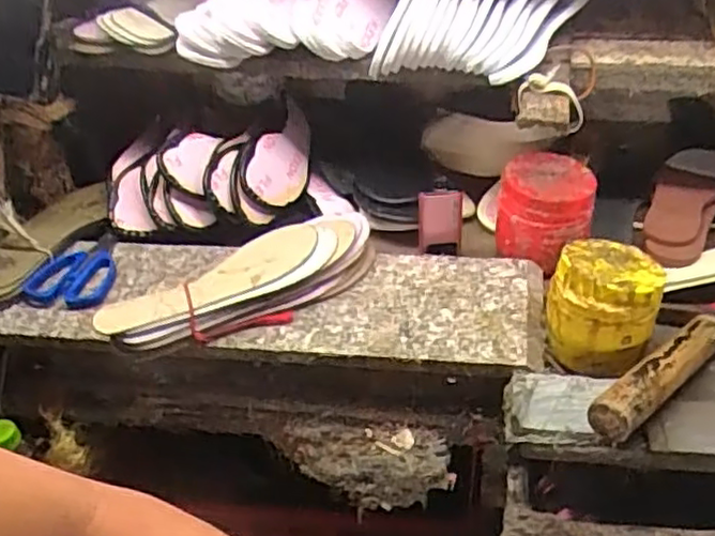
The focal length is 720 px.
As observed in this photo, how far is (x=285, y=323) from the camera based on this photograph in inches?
27.16

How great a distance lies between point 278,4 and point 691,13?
17.86 inches

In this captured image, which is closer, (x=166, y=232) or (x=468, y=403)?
(x=468, y=403)

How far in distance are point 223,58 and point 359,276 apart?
26.4cm

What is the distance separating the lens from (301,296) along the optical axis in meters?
0.702

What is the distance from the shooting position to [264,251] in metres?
0.726

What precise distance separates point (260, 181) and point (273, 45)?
147mm

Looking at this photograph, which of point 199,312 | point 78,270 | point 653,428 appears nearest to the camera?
point 653,428

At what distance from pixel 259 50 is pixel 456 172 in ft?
0.968

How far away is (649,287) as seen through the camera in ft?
1.922

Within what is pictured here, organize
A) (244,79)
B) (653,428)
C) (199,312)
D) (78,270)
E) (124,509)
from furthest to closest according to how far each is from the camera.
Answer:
(244,79) > (78,270) > (199,312) > (653,428) > (124,509)

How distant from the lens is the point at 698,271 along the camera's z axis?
2.313 feet

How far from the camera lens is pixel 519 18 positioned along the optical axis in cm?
74.1

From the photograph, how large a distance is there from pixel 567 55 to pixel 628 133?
37.5cm

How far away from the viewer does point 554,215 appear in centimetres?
70.6

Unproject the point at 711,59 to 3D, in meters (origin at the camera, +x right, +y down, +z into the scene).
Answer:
(0.368, -0.218, 0.727)

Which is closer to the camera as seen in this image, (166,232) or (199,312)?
(199,312)

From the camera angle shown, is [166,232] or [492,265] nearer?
[492,265]

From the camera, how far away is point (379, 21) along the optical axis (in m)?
0.803

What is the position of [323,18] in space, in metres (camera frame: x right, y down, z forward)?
(-0.033, -0.252, 0.736)

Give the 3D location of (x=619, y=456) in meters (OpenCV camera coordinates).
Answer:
(0.216, 0.156, 0.581)

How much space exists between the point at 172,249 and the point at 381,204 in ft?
0.766

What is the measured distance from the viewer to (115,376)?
0.732 metres
